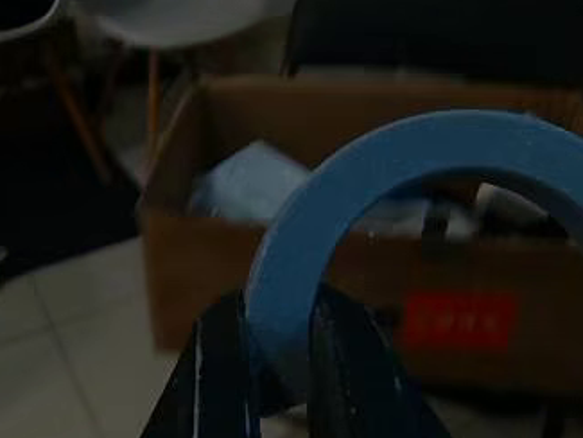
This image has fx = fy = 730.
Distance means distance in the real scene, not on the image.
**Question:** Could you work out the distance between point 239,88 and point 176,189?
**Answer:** 0.173 meters

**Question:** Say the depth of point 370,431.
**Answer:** 0.076 meters

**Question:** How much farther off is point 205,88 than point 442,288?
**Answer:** 0.244 meters

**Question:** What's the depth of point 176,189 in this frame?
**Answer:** 0.758 meters

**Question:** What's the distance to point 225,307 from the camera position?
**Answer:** 0.096 meters

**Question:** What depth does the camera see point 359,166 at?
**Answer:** 0.102 meters

